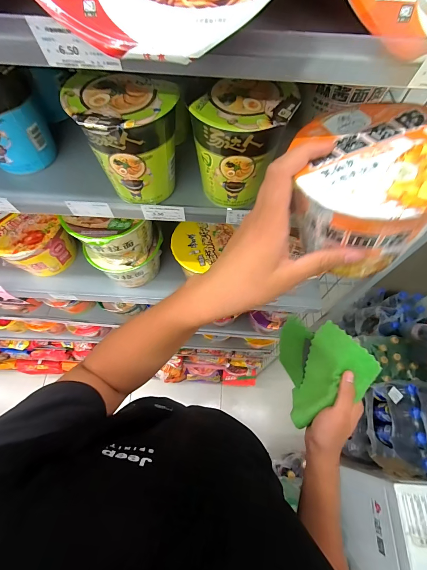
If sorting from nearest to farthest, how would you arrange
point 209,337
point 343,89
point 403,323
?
1. point 343,89
2. point 209,337
3. point 403,323

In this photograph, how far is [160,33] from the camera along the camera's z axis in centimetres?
15.1

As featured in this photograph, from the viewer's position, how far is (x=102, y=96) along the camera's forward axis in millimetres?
256

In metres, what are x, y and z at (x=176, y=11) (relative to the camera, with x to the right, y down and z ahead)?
(-0.020, -0.144, 0.146)

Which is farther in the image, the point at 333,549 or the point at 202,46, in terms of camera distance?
the point at 333,549

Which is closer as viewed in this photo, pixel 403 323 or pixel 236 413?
pixel 403 323

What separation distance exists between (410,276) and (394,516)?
1.016 m

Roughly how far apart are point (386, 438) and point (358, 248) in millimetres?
1006

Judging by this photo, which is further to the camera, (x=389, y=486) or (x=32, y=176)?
(x=389, y=486)

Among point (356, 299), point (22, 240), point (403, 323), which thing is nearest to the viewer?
point (22, 240)

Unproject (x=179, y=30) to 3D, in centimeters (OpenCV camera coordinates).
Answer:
(-1.8, -13.7, 14.9)

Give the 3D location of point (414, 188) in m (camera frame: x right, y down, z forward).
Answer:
(0.137, -0.066, 0.188)

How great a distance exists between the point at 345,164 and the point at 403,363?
4.193 ft

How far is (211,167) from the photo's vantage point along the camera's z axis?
29.6cm

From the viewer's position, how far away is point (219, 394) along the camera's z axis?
155.9 centimetres

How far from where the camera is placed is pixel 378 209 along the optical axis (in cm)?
18.5

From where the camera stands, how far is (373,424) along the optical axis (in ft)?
3.312

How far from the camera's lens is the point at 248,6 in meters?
0.141

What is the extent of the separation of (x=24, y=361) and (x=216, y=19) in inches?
63.11

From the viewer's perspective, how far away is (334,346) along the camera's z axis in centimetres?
40.6

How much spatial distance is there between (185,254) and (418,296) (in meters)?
1.305

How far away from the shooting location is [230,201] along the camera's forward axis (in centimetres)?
33.4

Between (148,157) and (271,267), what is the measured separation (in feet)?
0.555
